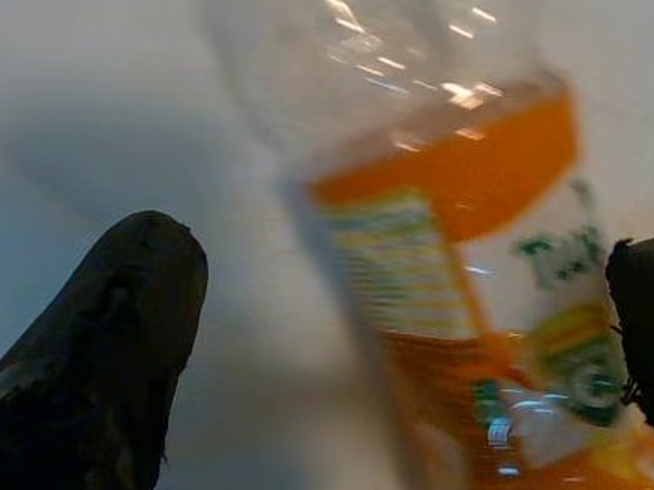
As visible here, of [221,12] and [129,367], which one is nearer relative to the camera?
[129,367]

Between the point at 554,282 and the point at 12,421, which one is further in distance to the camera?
the point at 554,282

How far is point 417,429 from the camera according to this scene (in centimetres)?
12.4

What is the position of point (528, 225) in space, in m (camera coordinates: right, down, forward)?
(0.038, -0.004, 0.110)

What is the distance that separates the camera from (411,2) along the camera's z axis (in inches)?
5.08

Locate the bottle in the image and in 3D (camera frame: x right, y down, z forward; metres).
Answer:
[438,225], at (0.019, -0.003, 0.104)

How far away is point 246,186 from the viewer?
127 mm

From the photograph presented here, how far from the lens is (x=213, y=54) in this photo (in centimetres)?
12.3

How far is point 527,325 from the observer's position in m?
0.108

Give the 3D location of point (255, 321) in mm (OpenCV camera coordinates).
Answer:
(-15, 16, 128)

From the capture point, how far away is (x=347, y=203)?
109mm

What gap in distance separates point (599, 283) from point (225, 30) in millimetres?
90

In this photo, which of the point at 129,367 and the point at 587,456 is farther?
the point at 587,456

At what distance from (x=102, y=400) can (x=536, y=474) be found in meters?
0.085

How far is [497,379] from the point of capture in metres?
0.109

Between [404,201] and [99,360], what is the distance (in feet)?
0.184

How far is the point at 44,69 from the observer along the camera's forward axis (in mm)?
114
